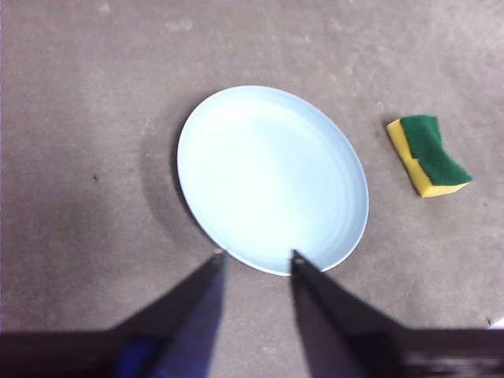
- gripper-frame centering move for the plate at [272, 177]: 0.6 inches right, then 1.8 inches down
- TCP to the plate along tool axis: 9.2 inches
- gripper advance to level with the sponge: 11.6 inches
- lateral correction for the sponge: right
